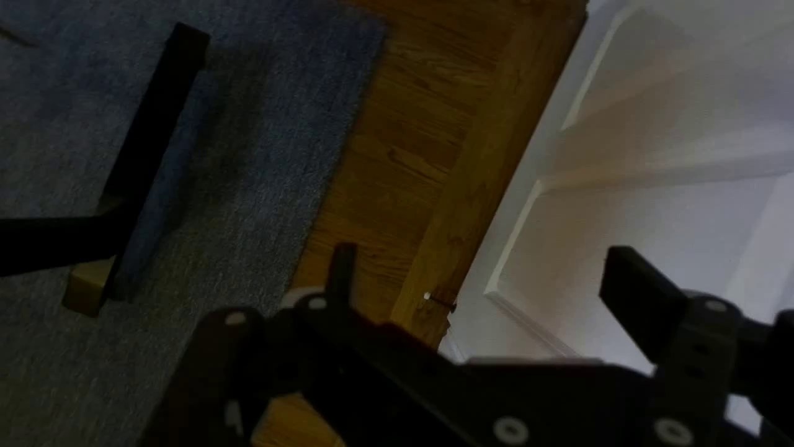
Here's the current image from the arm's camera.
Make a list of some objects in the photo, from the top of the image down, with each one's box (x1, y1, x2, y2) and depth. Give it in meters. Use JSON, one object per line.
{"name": "gray rug", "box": [0, 0, 385, 446], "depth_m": 1.090}
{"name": "white panel door", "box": [450, 1, 794, 372], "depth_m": 0.469}
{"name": "black metal furniture leg", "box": [0, 23, 210, 316], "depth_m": 0.937}

